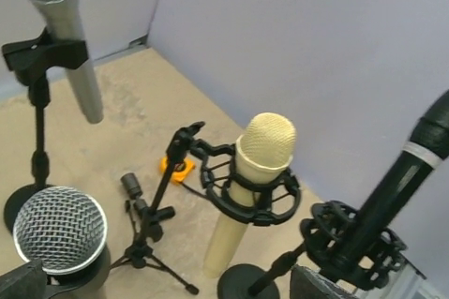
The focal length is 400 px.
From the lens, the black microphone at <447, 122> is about 36.3 cm away.
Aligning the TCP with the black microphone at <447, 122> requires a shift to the right.
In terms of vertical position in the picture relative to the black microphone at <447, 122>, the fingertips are further down.
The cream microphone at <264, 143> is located 21.5 cm from the end effector's fingertips.
